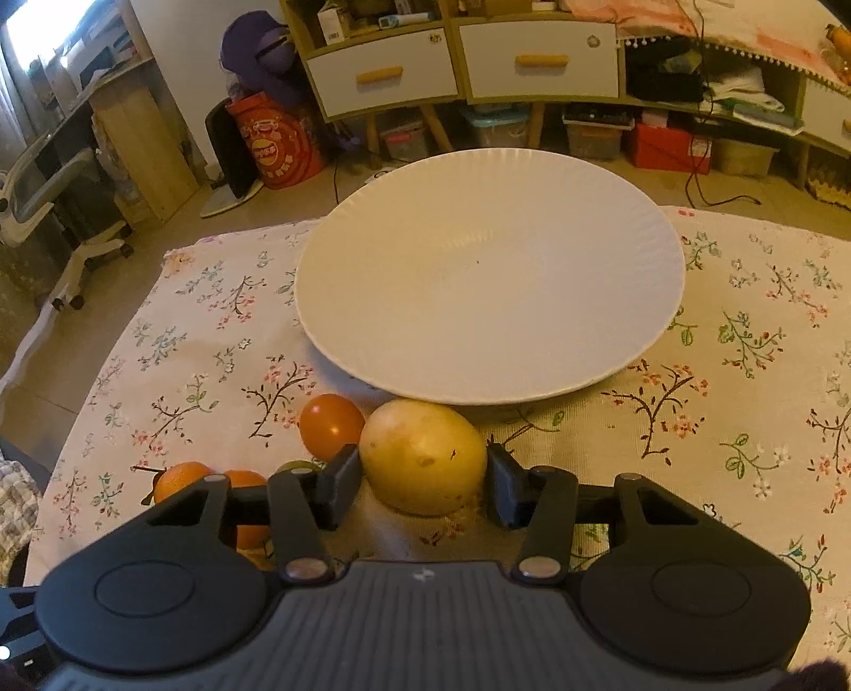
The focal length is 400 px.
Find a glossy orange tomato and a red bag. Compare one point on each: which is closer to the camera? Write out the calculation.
Glossy orange tomato: at (331, 434), depth ≈ 17.0 cm
Red bag: at (277, 141), depth ≈ 102.0 cm
Compare the depths: 17.0 < 102.0
Answer: glossy orange tomato
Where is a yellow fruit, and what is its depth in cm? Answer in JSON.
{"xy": [423, 457], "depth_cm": 12.1}
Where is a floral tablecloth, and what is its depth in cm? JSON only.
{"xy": [718, 426], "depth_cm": 14.3}
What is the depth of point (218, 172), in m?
1.377
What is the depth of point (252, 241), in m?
0.328
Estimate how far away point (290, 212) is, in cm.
102.2
